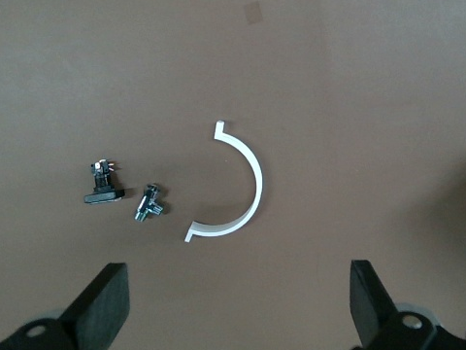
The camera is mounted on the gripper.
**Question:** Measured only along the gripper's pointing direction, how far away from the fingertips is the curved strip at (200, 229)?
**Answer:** 0.411 meters.

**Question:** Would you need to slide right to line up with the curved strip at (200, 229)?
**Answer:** No.

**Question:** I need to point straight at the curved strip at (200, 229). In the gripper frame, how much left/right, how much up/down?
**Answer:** Left by 0.091 meters; down by 0.133 meters.

